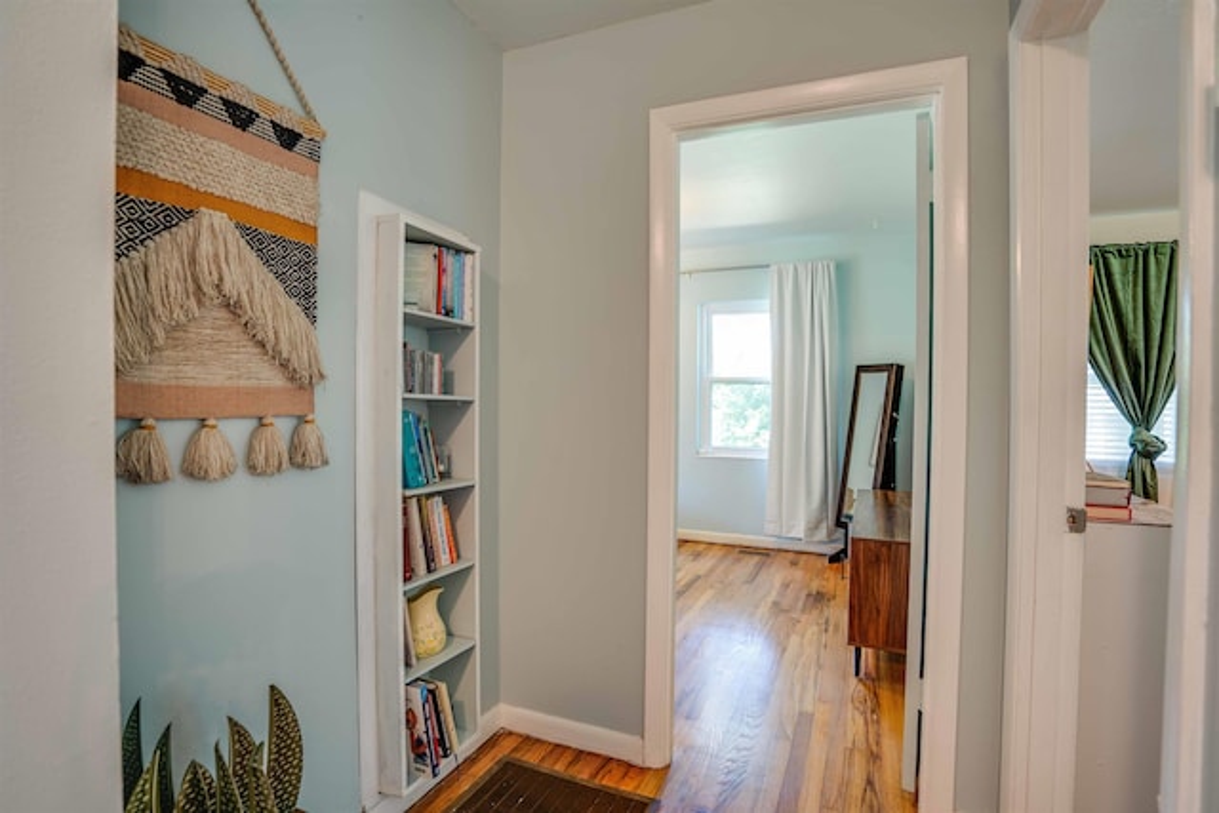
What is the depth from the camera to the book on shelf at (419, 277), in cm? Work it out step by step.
Opposite edges: (422, 243), (420, 310)
True size across the line of sight ≈ 20.3 cm
Size in the image = √((422 − 420)² + (310 − 243)²) = 67 px
Focal length ≈ 560 px
Depth = focal length × true size ÷ size in the image = 560 × 20.3 ÷ 67 = 169.7 cm
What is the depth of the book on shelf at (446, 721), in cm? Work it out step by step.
Opposite edges: (437, 680), (455, 755)
True size across the line of sight ≈ 23.4 cm
Size in the image = √((455 − 437)² + (755 − 680)²) = 77 px
Depth = focal length × true size ÷ size in the image = 560 × 23.4 ÷ 77 = 170.2 cm
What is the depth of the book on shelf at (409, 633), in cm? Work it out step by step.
Opposite edges: (407, 599), (411, 667)
True size across the line of sight ≈ 19.8 cm
Size in the image = √((411 − 407)² + (667 − 599)²) = 68 px
Depth = focal length × true size ÷ size in the image = 560 × 19.8 ÷ 68 = 163.1 cm
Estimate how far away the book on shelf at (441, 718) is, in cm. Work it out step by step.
Opposite edges: (434, 680), (451, 756)
True size across the line of sight ≈ 23.2 cm
Size in the image = √((451 − 434)² + (756 − 680)²) = 78 px
Depth = focal length × true size ÷ size in the image = 560 × 23.2 ÷ 78 = 166.6 cm
